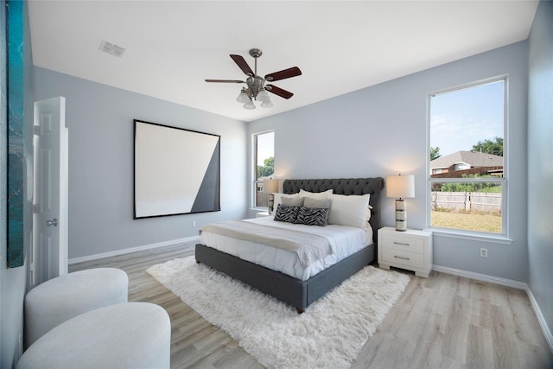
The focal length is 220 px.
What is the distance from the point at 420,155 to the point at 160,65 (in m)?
3.93

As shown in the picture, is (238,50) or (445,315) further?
(238,50)

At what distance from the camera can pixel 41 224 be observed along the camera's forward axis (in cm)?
180

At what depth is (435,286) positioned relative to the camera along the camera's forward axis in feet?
8.68

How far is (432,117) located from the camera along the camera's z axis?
3268 mm

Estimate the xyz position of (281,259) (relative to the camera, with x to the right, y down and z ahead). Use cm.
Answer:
(5, 75, 224)

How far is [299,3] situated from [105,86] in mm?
3466

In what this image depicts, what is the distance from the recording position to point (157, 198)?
426 centimetres

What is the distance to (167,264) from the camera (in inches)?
130

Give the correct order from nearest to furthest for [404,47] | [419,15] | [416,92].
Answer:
1. [419,15]
2. [404,47]
3. [416,92]

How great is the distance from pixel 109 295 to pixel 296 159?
3887mm

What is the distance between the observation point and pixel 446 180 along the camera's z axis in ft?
10.3

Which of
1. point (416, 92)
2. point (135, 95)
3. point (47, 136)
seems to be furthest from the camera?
point (135, 95)

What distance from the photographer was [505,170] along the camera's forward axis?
274 centimetres

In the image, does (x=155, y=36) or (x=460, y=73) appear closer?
(x=155, y=36)

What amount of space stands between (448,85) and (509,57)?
60 cm

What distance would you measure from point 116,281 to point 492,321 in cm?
318

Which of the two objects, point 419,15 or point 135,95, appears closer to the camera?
point 419,15

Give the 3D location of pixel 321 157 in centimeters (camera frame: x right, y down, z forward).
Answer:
(90, -53, 443)

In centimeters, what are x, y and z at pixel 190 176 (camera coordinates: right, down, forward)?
(-183, -17, 473)

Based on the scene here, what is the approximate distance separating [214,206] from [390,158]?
3.78m

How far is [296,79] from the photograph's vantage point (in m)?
3.46

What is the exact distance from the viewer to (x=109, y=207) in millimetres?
3736
